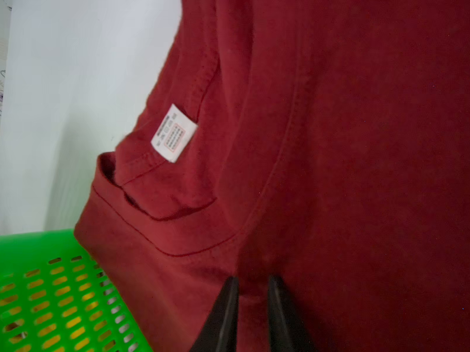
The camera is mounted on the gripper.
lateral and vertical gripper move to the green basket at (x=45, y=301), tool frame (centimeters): 12.4 left / 2.9 down
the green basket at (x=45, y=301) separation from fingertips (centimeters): 12.8
